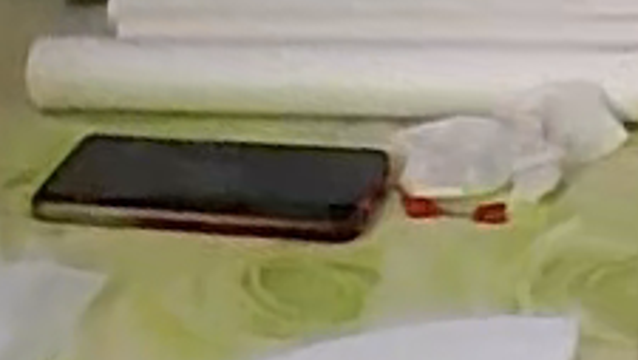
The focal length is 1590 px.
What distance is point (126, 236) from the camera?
0.70 m

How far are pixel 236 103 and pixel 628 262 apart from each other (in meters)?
0.23

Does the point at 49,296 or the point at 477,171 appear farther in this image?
the point at 477,171

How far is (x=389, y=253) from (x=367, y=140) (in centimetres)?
9.9

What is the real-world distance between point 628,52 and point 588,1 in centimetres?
6.6

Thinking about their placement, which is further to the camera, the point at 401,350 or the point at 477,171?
the point at 477,171

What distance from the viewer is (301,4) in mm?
861

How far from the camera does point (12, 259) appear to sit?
2.355ft

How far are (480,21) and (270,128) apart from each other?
0.460 ft

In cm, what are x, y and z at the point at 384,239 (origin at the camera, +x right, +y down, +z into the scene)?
(3.0, 2.7, 72.8)

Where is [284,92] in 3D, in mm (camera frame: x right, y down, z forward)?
(-17, -45, 821)

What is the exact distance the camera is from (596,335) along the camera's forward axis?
25.53 inches

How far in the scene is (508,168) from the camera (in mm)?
767

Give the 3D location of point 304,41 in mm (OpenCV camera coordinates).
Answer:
(-7, -73, 846)

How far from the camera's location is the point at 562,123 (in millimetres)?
791

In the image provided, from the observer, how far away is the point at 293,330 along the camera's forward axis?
0.68 m

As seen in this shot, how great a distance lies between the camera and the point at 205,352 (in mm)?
658

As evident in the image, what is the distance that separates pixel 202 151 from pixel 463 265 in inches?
5.97

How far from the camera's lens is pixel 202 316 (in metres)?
0.67

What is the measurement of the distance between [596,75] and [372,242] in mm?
170
